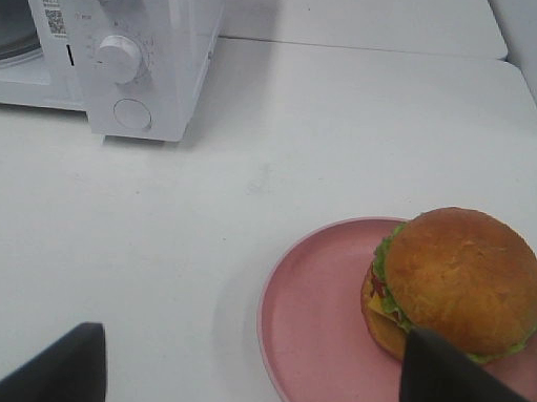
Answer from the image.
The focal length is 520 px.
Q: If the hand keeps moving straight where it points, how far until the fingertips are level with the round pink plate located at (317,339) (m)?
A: ~0.239 m.
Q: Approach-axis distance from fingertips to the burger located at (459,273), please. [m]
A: ~0.196 m.
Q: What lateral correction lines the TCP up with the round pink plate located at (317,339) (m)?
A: 0.048 m right.
